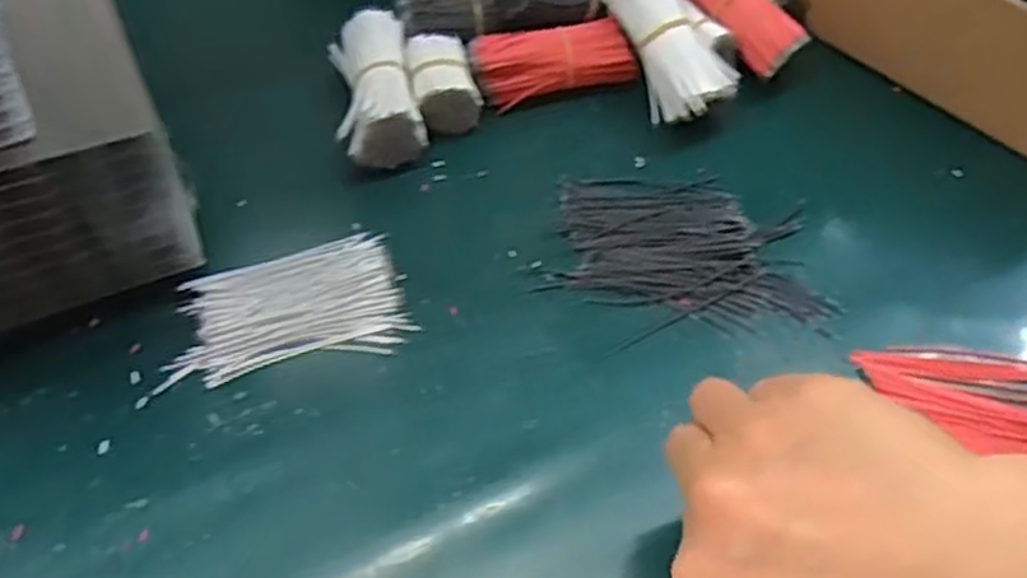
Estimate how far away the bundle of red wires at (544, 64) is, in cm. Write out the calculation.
Opposite edges: (476, 78), (626, 41)
Actual size ≈ 8.6 cm
Size in the image = √((626 − 476)² + (78 − 41)²) = 154 px
Focal length ≈ 880 px
Depth = focal length × actual size / size in the image = 880 × 8.6 / 154 = 49.1 cm
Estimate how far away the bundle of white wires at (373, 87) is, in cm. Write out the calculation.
Opposite edges: (357, 12), (394, 168)
Actual size ≈ 8.5 cm
Size in the image = √((394 − 357)² + (168 − 12)²) = 160 px
Depth = focal length × actual size / size in the image = 880 × 8.5 / 160 = 46.8 cm
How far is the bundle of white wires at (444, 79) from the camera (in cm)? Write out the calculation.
Opposite edges: (425, 34), (461, 134)
Actual size ≈ 5.8 cm
Size in the image = √((461 − 425)² + (134 − 34)²) = 106 px
Depth = focal length × actual size / size in the image = 880 × 5.8 / 106 = 48.2 cm
